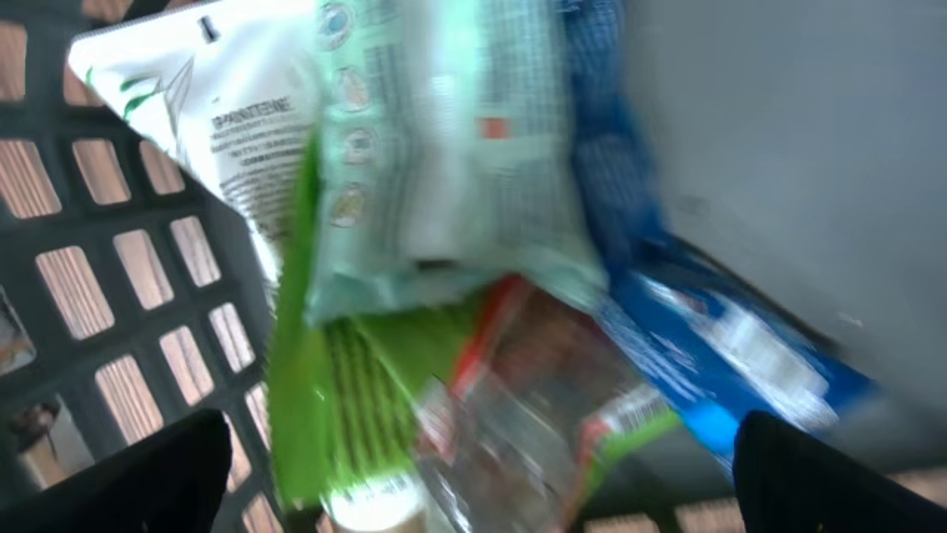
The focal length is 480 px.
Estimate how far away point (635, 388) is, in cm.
17.1
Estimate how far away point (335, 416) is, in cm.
13.7
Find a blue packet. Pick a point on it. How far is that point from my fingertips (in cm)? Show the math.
Where the fingertips would meet: at (471, 438), depth ≈ 9.5 cm
Blue packet: at (731, 363), depth ≈ 15.8 cm
Ahead = object depth - fingertip depth = 15.8 - 9.5 = 6.3 cm
Right of the fingertips ≈ 8.5 cm
Down from the fingertips ≈ -0.2 cm
Distance = sqrt(ahead^2 + right^2 + down^2) = sqrt(6.3^2 + 8.5^2 + (-0.2)^2) = 10.6 cm
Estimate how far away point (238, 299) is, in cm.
19.0
